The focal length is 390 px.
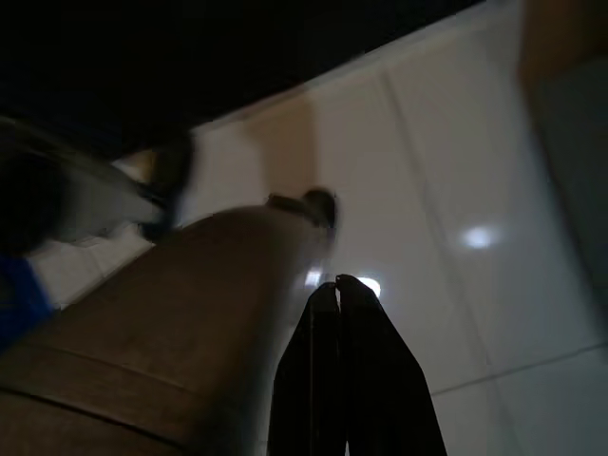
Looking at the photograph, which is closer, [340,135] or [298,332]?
[298,332]

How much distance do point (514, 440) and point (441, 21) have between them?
2.119 ft

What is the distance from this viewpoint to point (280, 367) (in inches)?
2.98

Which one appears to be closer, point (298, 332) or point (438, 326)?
point (298, 332)

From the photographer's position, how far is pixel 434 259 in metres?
0.591

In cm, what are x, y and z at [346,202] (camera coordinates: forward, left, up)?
(60.0, -6.1, 3.3)

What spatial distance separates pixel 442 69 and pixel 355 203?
23.1 centimetres

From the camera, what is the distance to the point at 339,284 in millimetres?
99

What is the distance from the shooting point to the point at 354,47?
0.564 metres

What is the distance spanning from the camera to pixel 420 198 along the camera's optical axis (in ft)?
1.916

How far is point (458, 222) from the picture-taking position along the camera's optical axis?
580mm

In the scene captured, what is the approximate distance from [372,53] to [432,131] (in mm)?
145

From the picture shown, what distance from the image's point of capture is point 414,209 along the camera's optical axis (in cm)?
58.7

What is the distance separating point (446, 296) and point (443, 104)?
0.948 ft

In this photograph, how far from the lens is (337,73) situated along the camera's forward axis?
1.889 feet

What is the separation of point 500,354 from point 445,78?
1.396ft

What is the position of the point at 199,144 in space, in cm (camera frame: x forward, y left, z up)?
(61.9, 17.4, 12.7)

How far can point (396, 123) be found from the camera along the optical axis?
576 mm

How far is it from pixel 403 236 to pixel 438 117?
0.183m

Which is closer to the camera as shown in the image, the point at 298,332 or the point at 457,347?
the point at 298,332

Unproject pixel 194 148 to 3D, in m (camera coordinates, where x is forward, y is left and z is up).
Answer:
(0.619, 0.182, 0.121)
